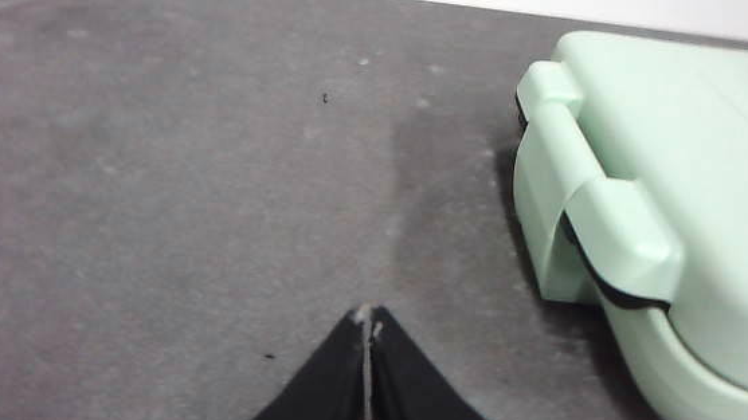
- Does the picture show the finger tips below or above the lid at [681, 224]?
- below
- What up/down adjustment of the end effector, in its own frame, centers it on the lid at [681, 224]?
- down by 22 mm
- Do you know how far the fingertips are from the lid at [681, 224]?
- 152 mm
